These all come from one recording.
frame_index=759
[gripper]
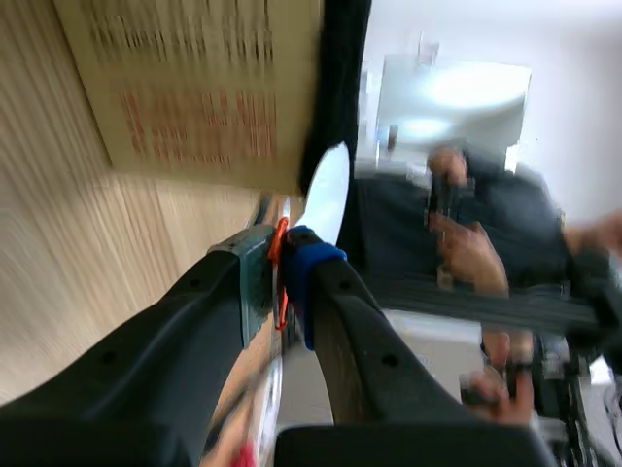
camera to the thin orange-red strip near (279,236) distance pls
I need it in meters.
0.109
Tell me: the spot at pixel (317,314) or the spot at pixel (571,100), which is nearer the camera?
spot at pixel (317,314)
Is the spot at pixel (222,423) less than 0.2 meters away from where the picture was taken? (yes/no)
no
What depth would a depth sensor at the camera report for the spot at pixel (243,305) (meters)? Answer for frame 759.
0.096
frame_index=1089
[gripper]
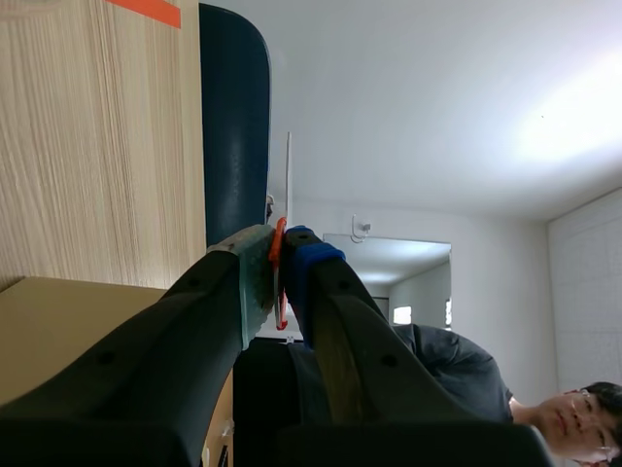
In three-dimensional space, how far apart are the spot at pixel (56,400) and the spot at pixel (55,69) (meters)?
0.248
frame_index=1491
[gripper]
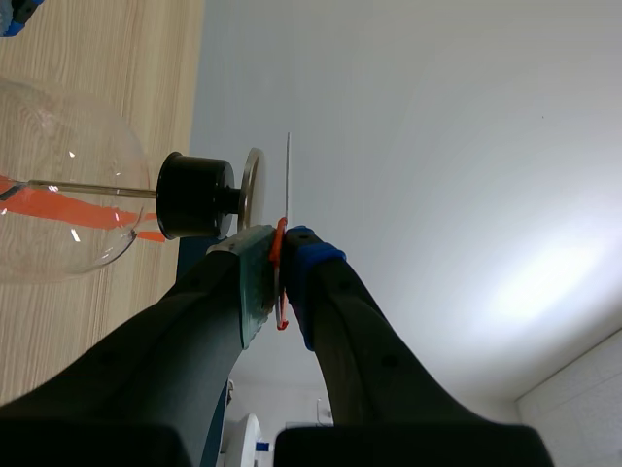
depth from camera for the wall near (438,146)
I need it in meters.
1.151
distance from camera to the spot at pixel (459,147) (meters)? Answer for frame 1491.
1.149
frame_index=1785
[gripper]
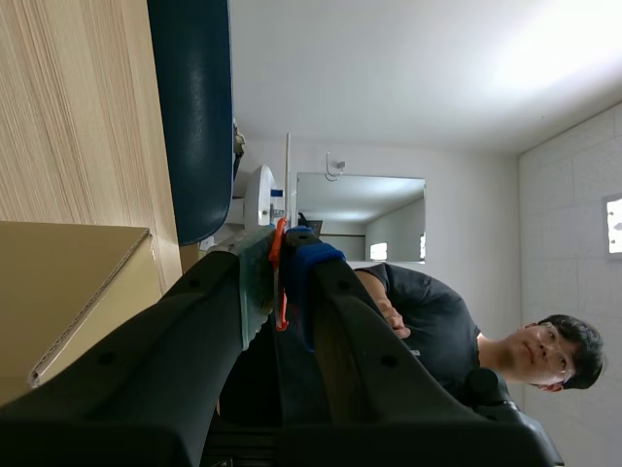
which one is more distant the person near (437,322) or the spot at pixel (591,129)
spot at pixel (591,129)
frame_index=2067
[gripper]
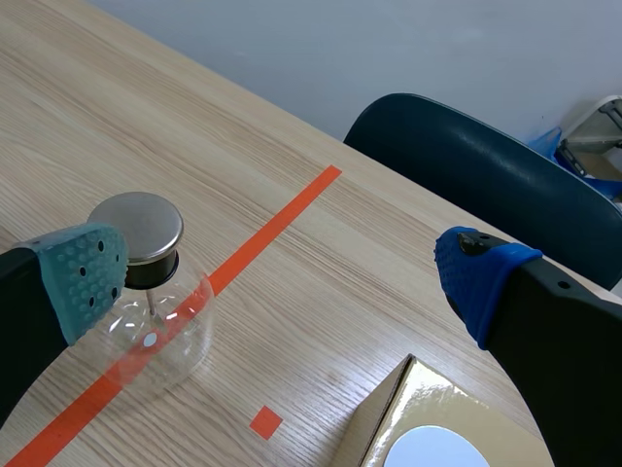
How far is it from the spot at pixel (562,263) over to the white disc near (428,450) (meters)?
0.431
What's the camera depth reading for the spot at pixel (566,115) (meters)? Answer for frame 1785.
2.036
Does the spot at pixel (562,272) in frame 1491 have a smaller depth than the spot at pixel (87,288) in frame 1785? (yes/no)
no
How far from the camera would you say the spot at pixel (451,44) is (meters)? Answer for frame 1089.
1.240
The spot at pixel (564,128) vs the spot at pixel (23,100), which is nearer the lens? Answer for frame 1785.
spot at pixel (23,100)
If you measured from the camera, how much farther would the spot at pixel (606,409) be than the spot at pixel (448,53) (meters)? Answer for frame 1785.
0.268
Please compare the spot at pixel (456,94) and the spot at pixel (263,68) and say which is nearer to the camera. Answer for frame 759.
spot at pixel (263,68)
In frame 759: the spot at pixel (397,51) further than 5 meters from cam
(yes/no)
no
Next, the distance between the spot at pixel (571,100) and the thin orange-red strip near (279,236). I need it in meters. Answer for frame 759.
2.794
